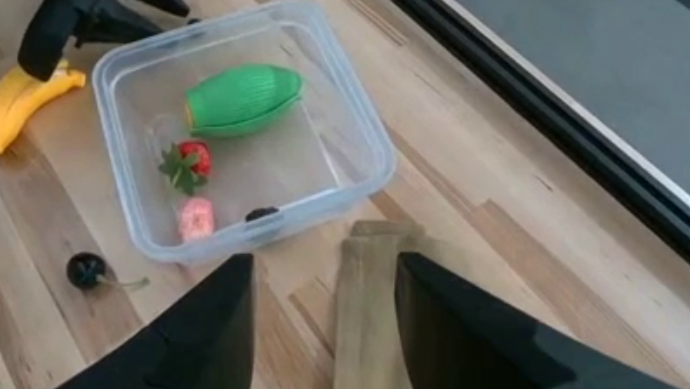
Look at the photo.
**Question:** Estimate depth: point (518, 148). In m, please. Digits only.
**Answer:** 0.442

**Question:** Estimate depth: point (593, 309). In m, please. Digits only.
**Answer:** 0.391

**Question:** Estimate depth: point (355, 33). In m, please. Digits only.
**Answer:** 0.483

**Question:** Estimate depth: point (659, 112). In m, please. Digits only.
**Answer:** 1.552

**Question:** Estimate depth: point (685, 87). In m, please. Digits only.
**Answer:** 1.596

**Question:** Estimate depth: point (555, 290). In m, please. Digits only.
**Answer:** 0.394

